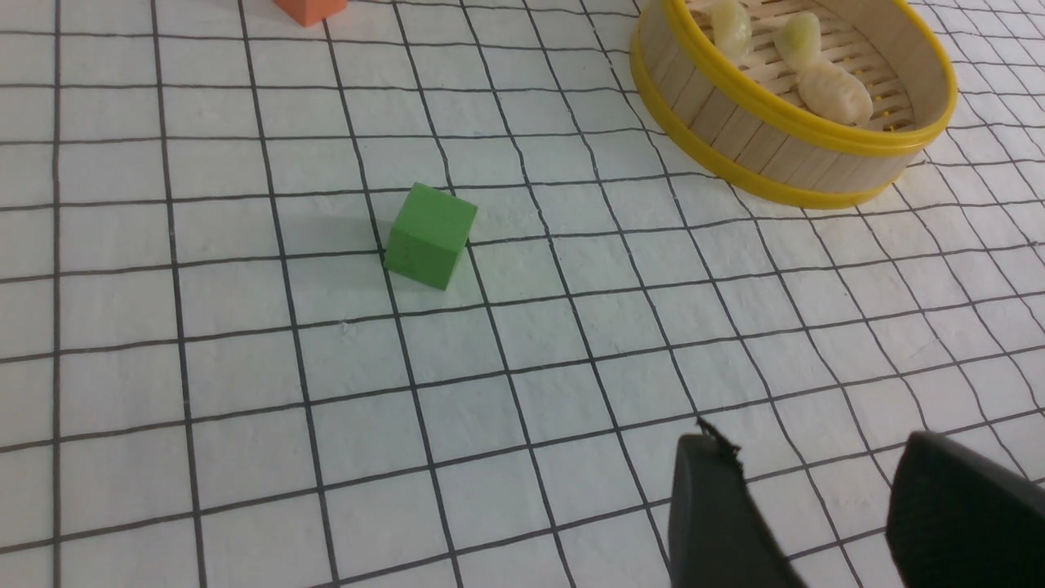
Does the green cube measure wider than 83 millimetres across?
no

Range to the green cube? A rough figure will do.
377 millimetres

